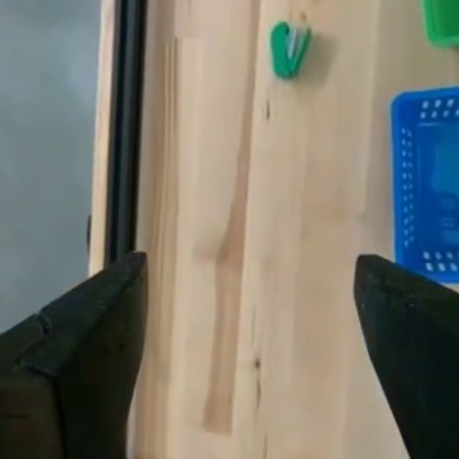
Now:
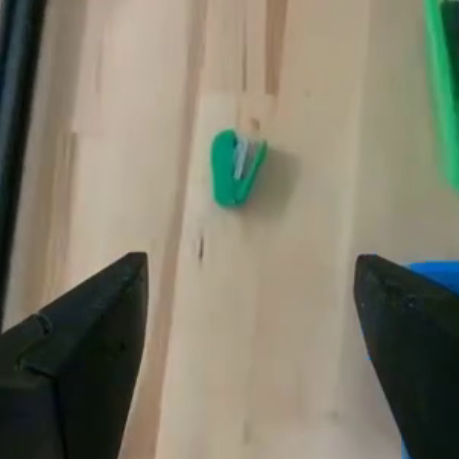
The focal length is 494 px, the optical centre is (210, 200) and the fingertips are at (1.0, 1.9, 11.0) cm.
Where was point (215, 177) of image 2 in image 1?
[274, 57]
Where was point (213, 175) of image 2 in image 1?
[273, 56]
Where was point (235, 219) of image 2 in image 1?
[291, 87]
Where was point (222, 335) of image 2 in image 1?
[285, 169]
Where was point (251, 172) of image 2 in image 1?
[300, 50]
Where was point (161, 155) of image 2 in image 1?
[237, 47]
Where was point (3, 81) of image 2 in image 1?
out of view
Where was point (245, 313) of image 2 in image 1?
[300, 153]
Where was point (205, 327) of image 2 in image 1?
[273, 165]
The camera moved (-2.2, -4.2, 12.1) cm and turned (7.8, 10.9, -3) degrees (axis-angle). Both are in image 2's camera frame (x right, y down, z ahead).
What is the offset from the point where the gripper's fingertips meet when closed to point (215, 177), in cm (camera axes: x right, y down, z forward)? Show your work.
Same point in image 1: (274, 57)
Lens distortion: small
With the camera's turn undone = (274, 57) rotated by (-7.8, -10.9, 3) degrees = (184, 129)
Parallax in y = 129 - 177 = -48 px
Pixels from centre = 129 - 200 = -71 px
Depth = (focal length × move down - pixels from centre × move ahead) / parallax = (494 × (-4.2) - (-71) × 12.1) / (-48) = (-2074.8 - (-859.1)) / (-48) = -1215.7 / (-48) = 25.3 cm
Right of the camera = (x - centre x) × depth / focal length = (215 - 210) × 25.3 / 494 = 0.3 cm
Down from the camera = (y - centre y) × depth / focal length = (177 - 200) × 25.3 / 494 = -1.2 cm
From the fingertips = (right, down, depth) - fingertips = (0.3, -1.2, 25.3) - (1.0, 1.9, 11.0) = (-0.7, -3.1, 14.3) cm
If I closed now, would that point be between the fingertips? no
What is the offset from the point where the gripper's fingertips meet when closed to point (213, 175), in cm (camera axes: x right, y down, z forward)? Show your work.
Same point in image 1: (273, 56)
Lens distortion: small
With the camera's turn undone = (273, 56) rotated by (-7.8, -10.9, 3) degrees = (184, 128)
Parallax in y = 128 - 175 = -47 px
Pixels from centre = 128 - 200 = -72 px
Depth = (focal length × move down - pixels from centre × move ahead) / parallax = (494 × (-4.2) - (-72) × 12.1) / (-47) = (-2074.8 - (-871.2)) / (-47) = -1203.6 / (-47) = 25.6 cm
Right of the camera = (x - centre x) × depth / focal length = (213 - 210) × 25.6 / 494 = 0.2 cm
Down from the camera = (y - centre y) × depth / focal length = (175 - 200) × 25.6 / 494 = -1.3 cm
From the fingertips = (right, down, depth) - fingertips = (0.2, -1.3, 25.6) - (1.0, 1.9, 11.0) = (-0.8, -3.2, 14.6) cm
If I closed now, would that point be between the fingertips? no
